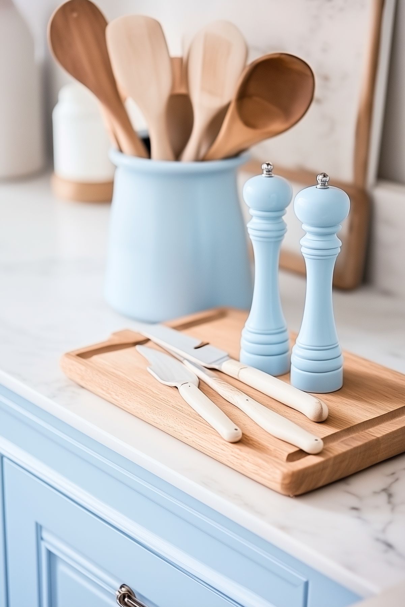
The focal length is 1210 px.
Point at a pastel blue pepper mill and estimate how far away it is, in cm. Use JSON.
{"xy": [318, 297], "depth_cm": 111.9}
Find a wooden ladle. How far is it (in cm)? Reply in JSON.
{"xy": [264, 103], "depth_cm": 128.1}
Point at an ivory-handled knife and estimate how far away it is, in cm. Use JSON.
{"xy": [233, 369], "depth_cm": 115.3}
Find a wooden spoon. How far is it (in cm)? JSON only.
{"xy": [143, 73], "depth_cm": 127.5}
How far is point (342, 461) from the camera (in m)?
1.04
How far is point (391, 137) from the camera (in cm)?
146.9
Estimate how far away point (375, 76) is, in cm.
141.7
